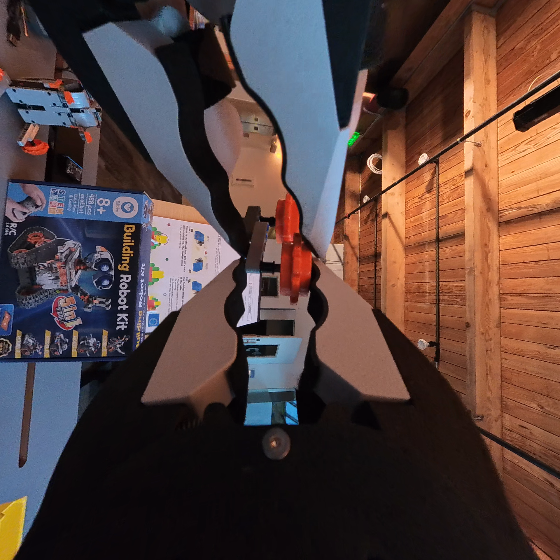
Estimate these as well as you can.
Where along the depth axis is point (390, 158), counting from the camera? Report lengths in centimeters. Approx. 335.6 cm.
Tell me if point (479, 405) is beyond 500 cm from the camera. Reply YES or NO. NO.
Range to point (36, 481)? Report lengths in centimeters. Approx. 50.7 cm.
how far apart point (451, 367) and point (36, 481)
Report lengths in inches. Approx. 124.7 in.
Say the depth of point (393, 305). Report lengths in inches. Approx. 127.9 in.
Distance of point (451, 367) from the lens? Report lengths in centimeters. Approx. 254.1 cm.
